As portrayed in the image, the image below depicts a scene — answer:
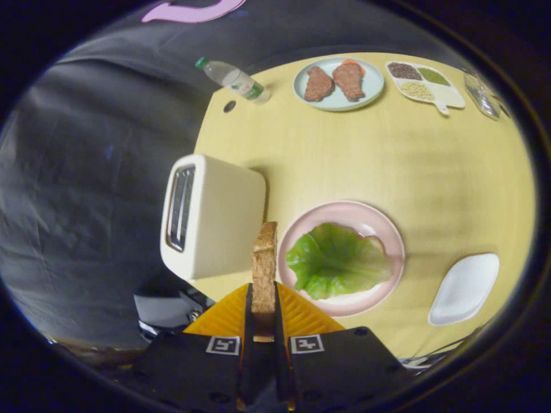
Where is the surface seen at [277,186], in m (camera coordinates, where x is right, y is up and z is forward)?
(0.004, 0.047, 0.376)

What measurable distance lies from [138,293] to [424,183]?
1.26 metres

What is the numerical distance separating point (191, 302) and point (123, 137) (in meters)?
0.88

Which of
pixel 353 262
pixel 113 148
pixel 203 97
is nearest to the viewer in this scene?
pixel 353 262

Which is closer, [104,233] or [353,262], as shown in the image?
[353,262]

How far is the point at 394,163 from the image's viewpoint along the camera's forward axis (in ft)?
0.84

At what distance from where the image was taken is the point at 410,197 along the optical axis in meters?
0.24

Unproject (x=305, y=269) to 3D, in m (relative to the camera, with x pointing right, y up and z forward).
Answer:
(0.051, -0.121, 0.299)

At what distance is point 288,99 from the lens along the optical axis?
0.39m

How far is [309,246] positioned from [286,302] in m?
0.20

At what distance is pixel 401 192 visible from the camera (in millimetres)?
247

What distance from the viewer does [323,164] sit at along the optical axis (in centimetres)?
32.7

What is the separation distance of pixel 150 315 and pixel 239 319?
1.06 m

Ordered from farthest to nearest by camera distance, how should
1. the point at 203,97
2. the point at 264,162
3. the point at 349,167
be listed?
the point at 203,97
the point at 264,162
the point at 349,167

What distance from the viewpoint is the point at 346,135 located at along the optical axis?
307mm

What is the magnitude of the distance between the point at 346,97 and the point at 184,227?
402mm

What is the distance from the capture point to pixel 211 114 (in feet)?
1.86

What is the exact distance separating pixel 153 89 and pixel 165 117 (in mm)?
166

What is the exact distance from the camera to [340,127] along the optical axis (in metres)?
0.32

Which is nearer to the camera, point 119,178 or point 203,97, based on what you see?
point 119,178

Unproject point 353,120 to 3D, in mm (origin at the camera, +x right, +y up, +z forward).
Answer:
(149, 187, 300)

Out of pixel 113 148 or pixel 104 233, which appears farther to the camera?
pixel 104 233

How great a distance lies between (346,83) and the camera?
0.948ft
